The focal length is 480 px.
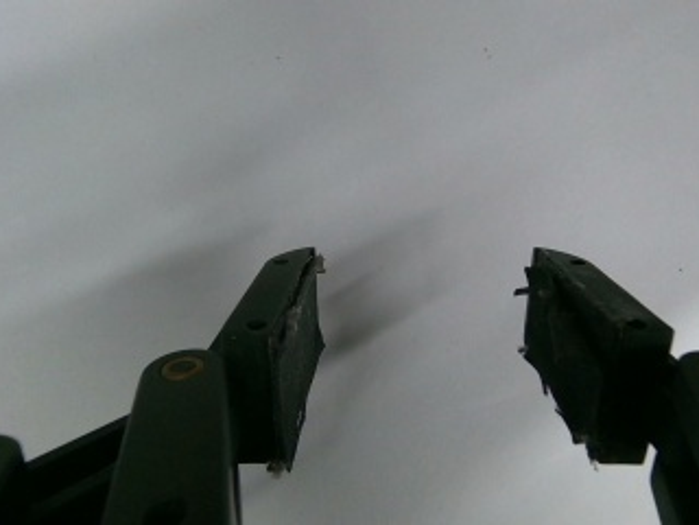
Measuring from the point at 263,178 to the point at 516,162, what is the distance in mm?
81

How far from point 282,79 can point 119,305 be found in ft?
0.253

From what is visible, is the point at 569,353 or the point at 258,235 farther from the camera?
the point at 258,235

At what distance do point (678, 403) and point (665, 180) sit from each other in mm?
129

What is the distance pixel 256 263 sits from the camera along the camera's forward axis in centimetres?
13.7

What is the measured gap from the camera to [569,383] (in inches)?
3.16

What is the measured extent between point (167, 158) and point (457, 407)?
11.2 centimetres

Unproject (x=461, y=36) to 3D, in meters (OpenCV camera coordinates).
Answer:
(0.036, -0.073, 0.149)

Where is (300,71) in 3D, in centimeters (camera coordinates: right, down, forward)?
(-1.4, -5.6, 14.0)

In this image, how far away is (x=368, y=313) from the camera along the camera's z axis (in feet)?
0.465

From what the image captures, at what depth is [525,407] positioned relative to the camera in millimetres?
150

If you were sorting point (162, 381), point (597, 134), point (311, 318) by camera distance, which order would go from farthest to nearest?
point (597, 134) → point (311, 318) → point (162, 381)

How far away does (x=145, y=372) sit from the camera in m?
0.070

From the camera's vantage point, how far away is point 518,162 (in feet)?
0.498

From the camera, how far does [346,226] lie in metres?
0.142

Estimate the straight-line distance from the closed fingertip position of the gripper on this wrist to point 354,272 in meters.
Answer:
0.034

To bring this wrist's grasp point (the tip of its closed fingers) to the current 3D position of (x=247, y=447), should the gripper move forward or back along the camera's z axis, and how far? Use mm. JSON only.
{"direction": "back", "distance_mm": 37}

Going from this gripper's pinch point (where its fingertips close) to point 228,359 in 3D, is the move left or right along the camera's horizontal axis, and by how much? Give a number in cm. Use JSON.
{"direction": "left", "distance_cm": 3.7}

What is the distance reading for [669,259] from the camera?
0.529 feet

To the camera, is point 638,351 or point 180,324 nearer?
point 638,351

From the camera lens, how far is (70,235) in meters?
0.129

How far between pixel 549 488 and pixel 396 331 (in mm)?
74

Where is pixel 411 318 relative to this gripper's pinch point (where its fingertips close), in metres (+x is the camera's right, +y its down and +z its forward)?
(0.001, 0.009, 0.032)

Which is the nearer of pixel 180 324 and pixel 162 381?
pixel 162 381

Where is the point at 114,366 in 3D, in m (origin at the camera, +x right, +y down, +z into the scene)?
(-0.062, 0.027, 0.130)

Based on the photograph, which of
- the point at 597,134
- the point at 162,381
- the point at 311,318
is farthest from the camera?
the point at 597,134

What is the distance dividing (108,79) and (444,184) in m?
0.099
